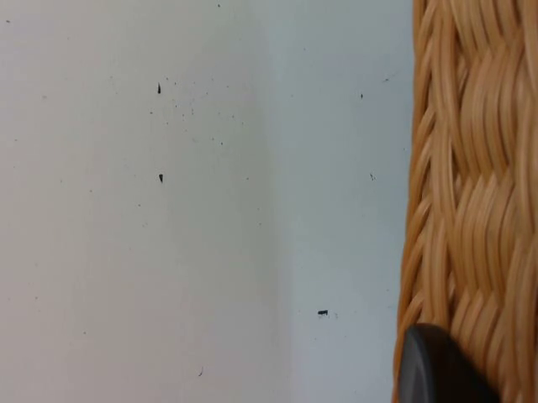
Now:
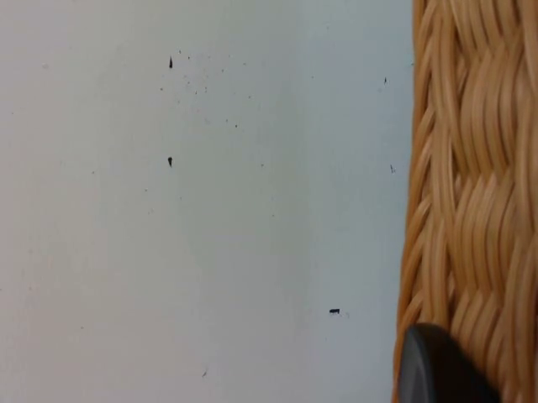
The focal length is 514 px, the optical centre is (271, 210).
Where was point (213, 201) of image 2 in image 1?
[202, 214]
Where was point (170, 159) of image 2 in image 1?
[161, 175]
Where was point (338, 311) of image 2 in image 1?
[326, 312]
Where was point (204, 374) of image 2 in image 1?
[199, 375]
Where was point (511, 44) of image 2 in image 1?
moved
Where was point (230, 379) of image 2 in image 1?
[224, 379]
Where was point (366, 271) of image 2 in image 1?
[351, 275]
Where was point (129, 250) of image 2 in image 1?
[125, 261]
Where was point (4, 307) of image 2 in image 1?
[11, 316]
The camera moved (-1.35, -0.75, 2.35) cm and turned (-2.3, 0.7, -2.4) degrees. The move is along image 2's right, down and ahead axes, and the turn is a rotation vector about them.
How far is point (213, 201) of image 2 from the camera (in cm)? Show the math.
Same point in image 1: (202, 214)
Lens distortion: small
Corrected for the turn = (202, 214) rotated by (2.3, -0.7, 2.4) degrees = (196, 190)
Disparity in x = 196 - 213 = -17 px
Pixels from centre = 196 - 271 = -75 px
Depth = (focal length · move right - pixels from centre · move ahead) / disparity = (514 · (-1.35) - (-75) · 2.35) / (-17) = (-693.9 - (-176.25)) / (-17) = -517.65 / (-17) = 30.4 cm
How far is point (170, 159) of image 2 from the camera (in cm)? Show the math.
Same point in image 1: (161, 175)
Lens distortion: small
Corrected for the turn = (161, 175) rotated by (2.3, -0.7, 2.4) degrees = (156, 149)
Disparity in x = 156 - 170 = -14 px
Pixels from centre = 156 - 271 = -115 px
Depth = (focal length · move right - pixels from centre · move ahead) / disparity = (514 · (-1.35) - (-115) · 2.35) / (-14) = (-693.9 - (-270.25)) / (-14) = -423.65 / (-14) = 30.3 cm
